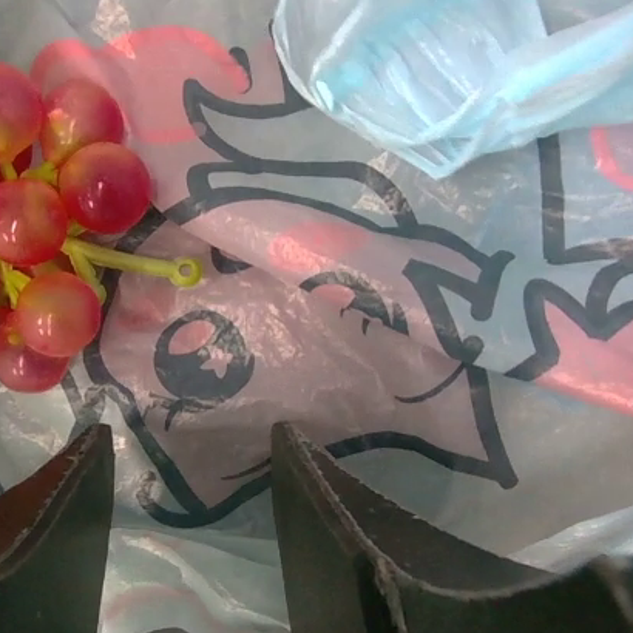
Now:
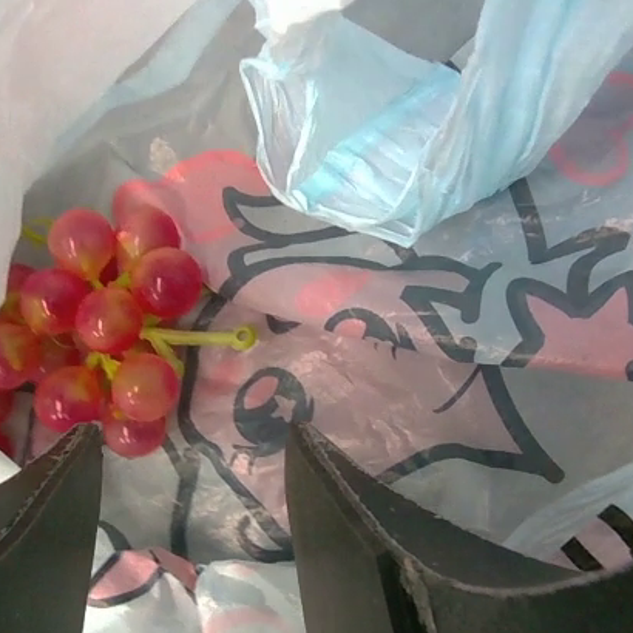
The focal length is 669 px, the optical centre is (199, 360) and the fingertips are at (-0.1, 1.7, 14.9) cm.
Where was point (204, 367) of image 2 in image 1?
[123, 294]
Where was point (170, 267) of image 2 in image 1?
[118, 172]
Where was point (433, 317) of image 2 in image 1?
[438, 304]
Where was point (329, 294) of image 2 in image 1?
[314, 247]
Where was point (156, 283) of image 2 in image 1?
[96, 188]
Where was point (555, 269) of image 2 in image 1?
[574, 276]
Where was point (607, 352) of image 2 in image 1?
[621, 385]
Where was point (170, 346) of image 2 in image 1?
[93, 266]
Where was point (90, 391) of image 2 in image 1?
out of view
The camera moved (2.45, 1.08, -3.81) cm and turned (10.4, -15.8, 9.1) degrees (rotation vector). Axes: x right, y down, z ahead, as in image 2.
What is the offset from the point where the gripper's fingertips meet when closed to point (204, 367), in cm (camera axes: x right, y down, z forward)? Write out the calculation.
Match in image 1: (123, 294)
Lens distortion: small
Without the rotation = (123, 294) rotated by (-10.4, 15.8, -9.1) degrees = (309, 414)
Parallax in x = 309 - 204 = 105 px
Pixels from centre = 309 - 199 = 110 px
Depth = (focal length * move right - pixels from centre * move ahead) / parallax = (669 * 2.45 - 110 * (-3.81)) / 105 = (1639.05 - (-419.1)) / 105 = 2058.15 / 105 = 19.6 cm
Right of the camera = (x - centre x) * depth / focal length = (204 - 199) * 19.6 / 669 = 0.1 cm
Down from the camera = (y - centre y) * depth / focal length = (367 - 360) * 19.6 / 669 = 0.2 cm
Offset = (right, down, depth) - fingertips = (0.1, 0.2, 19.6) - (-0.1, 1.7, 14.9) = (0.2, -1.5, 4.7) cm
Between the fingers? no
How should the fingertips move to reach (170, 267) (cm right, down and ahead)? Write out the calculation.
Match in image 1: (118, 172)
Lens distortion: small
Without the rotation = (118, 172) rotated by (-10.4, 15.8, -9.1) degrees = (285, 298)
Parallax in x = 285 - 170 = 115 px
Pixels from centre = 285 - 199 = 86 px
Depth = (focal length * move right - pixels from centre * move ahead) / parallax = (669 * 2.45 - 86 * (-3.81)) / 115 = (1639.05 - (-327.66)) / 115 = 1966.71 / 115 = 17.1 cm
Right of the camera = (x - centre x) * depth / focal length = (170 - 199) * 17.1 / 669 = -0.7 cm
Down from the camera = (y - centre y) * depth / focal length = (267 - 360) * 17.1 / 669 = -2.4 cm
Offset = (right, down, depth) - fingertips = (-0.7, -2.4, 17.1) - (-0.1, 1.7, 14.9) = (-0.6, -4.1, 2.2) cm
Between the fingers? no
